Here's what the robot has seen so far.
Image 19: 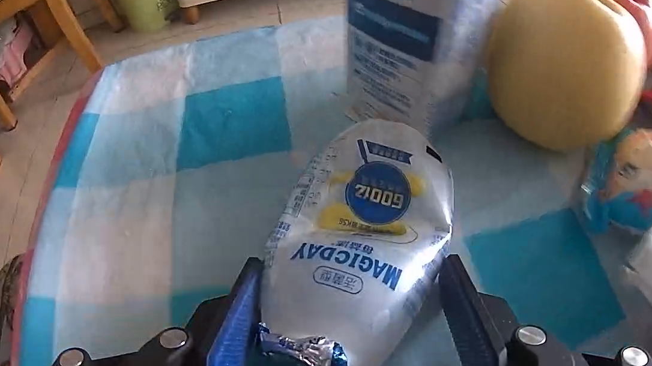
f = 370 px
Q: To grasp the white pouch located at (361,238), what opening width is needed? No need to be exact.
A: 5 cm.
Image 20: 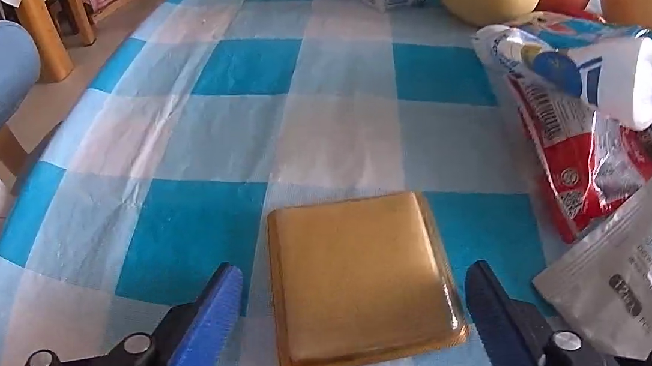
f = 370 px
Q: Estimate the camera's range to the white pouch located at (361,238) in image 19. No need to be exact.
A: 11 cm.
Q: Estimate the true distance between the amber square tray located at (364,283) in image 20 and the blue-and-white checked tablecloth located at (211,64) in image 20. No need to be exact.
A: 16 cm.
